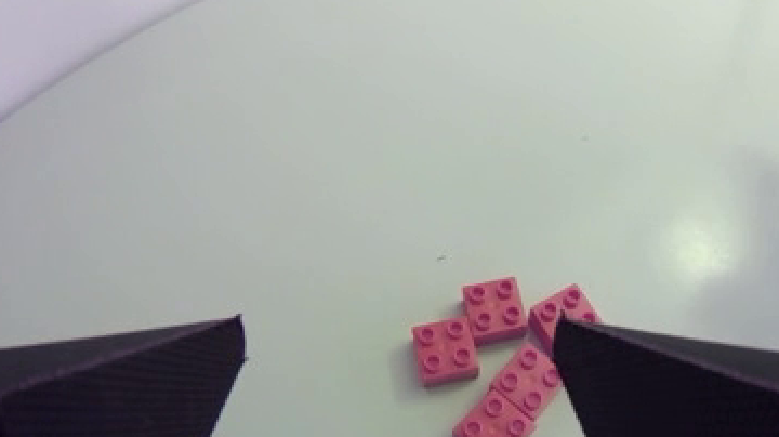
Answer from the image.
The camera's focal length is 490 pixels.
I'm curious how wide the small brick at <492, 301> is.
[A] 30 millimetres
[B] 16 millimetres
[A] 30 millimetres
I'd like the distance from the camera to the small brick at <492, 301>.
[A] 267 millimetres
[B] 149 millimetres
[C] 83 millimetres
[A] 267 millimetres
